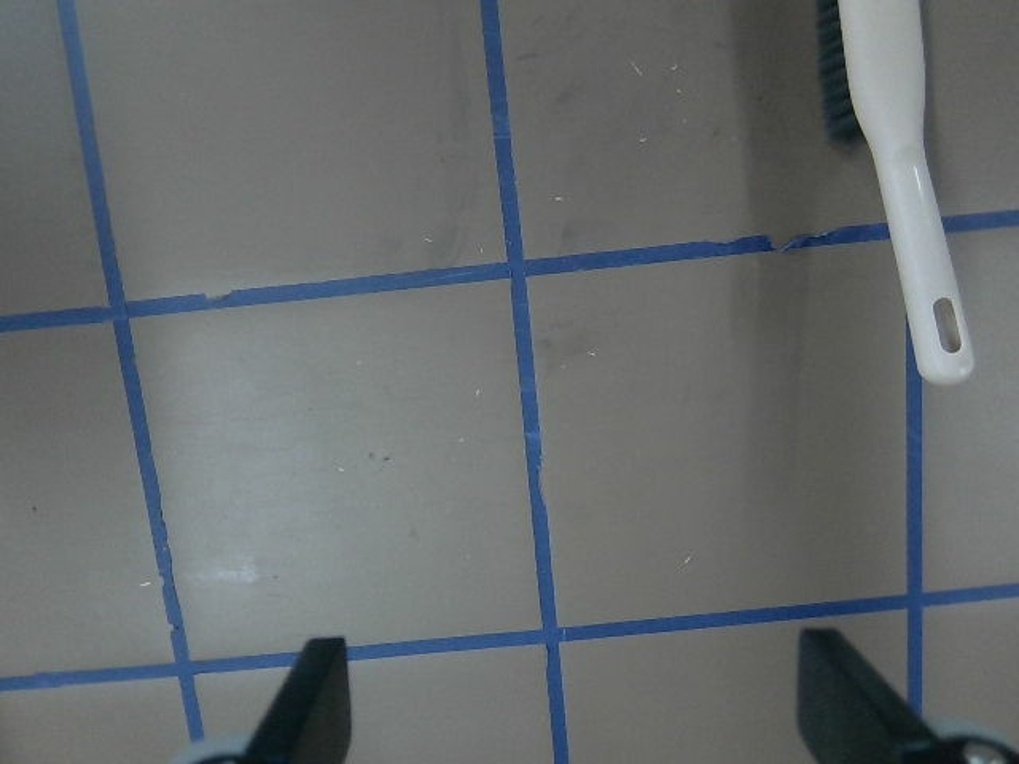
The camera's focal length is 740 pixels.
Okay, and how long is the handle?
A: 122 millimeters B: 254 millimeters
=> A
